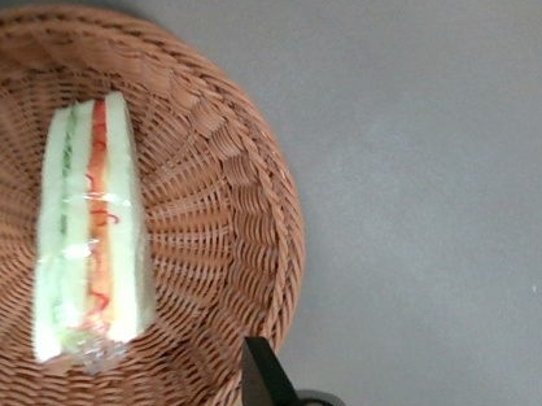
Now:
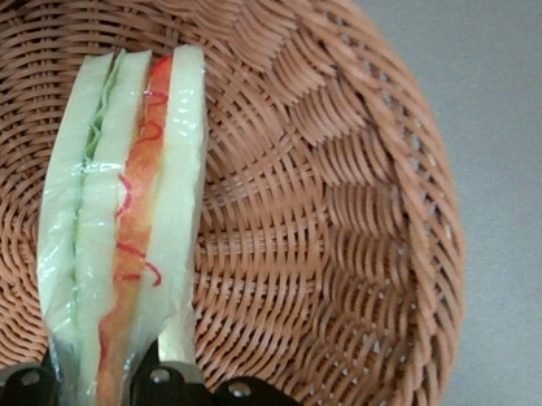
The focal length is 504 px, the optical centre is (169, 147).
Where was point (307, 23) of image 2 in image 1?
[176, 70]
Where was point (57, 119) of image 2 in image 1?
[43, 151]
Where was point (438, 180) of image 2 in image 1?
[269, 145]
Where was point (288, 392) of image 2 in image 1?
[226, 303]
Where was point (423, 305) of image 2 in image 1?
[277, 220]
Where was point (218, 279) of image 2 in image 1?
[165, 235]
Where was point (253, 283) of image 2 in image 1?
[188, 233]
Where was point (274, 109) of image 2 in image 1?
[179, 120]
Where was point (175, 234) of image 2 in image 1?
[122, 200]
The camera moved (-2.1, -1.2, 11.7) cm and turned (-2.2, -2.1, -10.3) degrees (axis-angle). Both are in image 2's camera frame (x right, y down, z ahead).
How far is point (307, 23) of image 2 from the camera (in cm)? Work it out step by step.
In image 1: (176, 70)
Lens distortion: small
Corrected for the turn = (176, 70) rotated by (2.2, 2.1, 10.3) degrees = (210, 54)
Disparity in x = 210 - 307 = -97 px
Pixels from centre = 210 - 169 = 41 px
Depth = (focal length × move right - pixels from centre × move ahead) / disparity = (504 × (-2.1) - 41 × 11.7) / (-97) = (-1058.4 - 479.7) / (-97) = -1538.1 / (-97) = 15.9 cm
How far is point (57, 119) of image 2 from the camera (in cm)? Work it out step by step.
In image 1: (43, 151)
Lens distortion: small
Corrected for the turn = (43, 151) rotated by (2.2, 2.1, 10.3) degrees = (65, 111)
Disparity in x = 65 - 57 = 8 px, too small to triangulate
Depth by eye ≈ 22.3 cm
